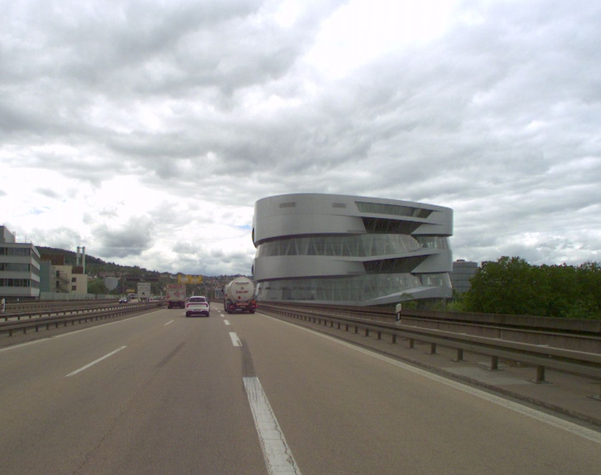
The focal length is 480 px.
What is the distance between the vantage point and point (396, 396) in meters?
7.49

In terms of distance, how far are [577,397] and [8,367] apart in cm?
1069

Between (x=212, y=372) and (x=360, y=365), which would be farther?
(x=360, y=365)

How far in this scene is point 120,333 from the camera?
19.9 meters

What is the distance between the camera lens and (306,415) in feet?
20.4

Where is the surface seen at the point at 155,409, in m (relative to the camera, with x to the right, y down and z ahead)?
(-2.02, 2.36, 6.21)

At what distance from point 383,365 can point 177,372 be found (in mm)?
4532

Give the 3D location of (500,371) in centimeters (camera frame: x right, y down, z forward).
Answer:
(366, 255, 977)

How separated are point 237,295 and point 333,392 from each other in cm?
3559

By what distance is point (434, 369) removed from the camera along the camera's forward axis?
34.2ft

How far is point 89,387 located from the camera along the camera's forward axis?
7512 millimetres

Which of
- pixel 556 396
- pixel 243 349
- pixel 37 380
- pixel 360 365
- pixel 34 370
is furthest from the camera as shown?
pixel 243 349

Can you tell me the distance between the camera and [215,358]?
11687mm

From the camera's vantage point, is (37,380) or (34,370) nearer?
(37,380)

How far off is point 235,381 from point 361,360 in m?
4.08

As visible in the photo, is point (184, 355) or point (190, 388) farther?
point (184, 355)

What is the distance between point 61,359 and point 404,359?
8.50 meters

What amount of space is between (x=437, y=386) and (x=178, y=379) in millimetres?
4534

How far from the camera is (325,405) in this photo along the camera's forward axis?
668cm

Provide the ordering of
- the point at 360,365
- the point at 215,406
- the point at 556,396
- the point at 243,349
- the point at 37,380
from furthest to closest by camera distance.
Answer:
the point at 243,349
the point at 360,365
the point at 37,380
the point at 556,396
the point at 215,406

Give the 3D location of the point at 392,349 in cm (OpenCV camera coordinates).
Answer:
(237, 306, 1349)

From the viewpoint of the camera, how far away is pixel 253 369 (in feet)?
33.1

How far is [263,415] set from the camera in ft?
19.9
